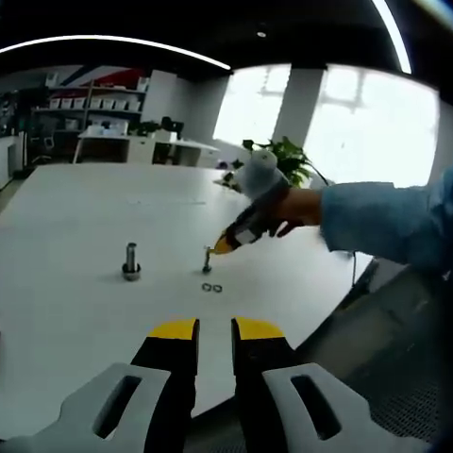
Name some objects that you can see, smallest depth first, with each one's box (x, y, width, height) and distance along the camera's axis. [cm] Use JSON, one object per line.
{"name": "metal bolt", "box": [126, 243, 11, 29], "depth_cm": 32.1}
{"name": "green potted plant", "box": [222, 136, 90, 56], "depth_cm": 96.2}
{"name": "white desk", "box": [73, 128, 147, 40], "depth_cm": 272.6}
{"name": "green potted plant", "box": [128, 121, 33, 16], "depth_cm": 302.7}
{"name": "white storage bin", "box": [102, 99, 13, 10], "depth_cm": 381.1}
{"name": "white storage bin", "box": [137, 77, 12, 15], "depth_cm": 403.1}
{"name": "white storage bin", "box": [128, 100, 13, 11], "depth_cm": 419.3}

